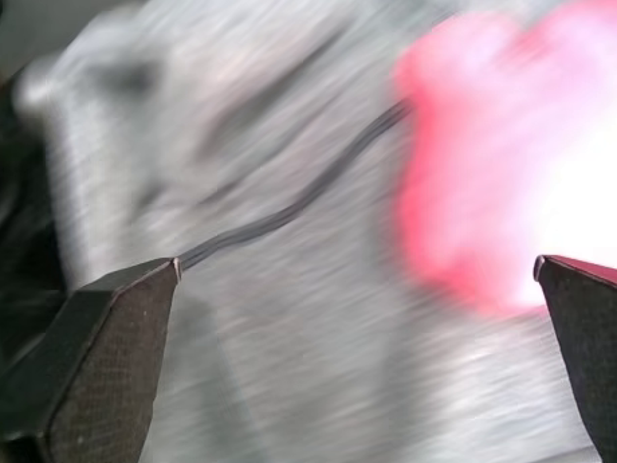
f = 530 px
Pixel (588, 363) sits 3.5 inches from the camera.
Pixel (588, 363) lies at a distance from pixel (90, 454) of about 3.0 inches.
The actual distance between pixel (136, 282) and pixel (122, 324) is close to 0.4 inches.
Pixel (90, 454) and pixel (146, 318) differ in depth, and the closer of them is pixel (90, 454).
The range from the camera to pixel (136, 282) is 3.3 inches.
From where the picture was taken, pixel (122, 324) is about 3.0 inches away.
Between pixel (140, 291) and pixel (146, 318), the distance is 0.2 inches.
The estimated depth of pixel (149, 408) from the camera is 3.4 inches.
